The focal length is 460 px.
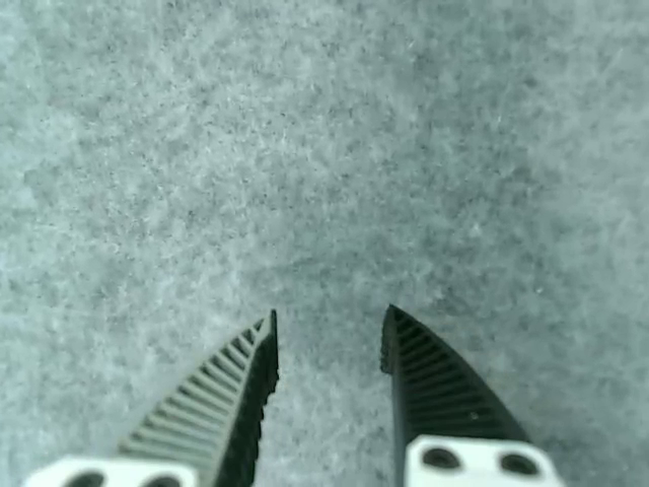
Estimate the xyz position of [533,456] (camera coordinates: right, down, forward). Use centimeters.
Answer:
(3.3, 3.3, 7.2)

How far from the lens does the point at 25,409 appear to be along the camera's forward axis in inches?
5.68

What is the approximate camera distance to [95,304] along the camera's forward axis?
0.144 metres

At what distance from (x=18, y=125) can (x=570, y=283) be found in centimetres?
18.1

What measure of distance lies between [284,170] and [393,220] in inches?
1.51

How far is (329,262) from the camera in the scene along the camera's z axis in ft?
0.475

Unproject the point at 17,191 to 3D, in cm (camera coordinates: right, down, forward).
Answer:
(-9.7, -1.7, 14.6)

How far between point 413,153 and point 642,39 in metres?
0.083

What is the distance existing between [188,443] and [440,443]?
0.141ft

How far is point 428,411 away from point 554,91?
113mm

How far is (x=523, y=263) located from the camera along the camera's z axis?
144 millimetres

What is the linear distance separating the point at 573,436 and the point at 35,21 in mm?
215

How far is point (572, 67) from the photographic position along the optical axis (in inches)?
5.74

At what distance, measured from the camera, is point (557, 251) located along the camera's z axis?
0.144 m

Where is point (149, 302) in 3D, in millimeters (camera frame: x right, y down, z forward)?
(-55, 18, 144)

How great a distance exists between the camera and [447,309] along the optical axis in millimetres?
144

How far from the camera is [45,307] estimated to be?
0.473 feet

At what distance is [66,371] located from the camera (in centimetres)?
14.4
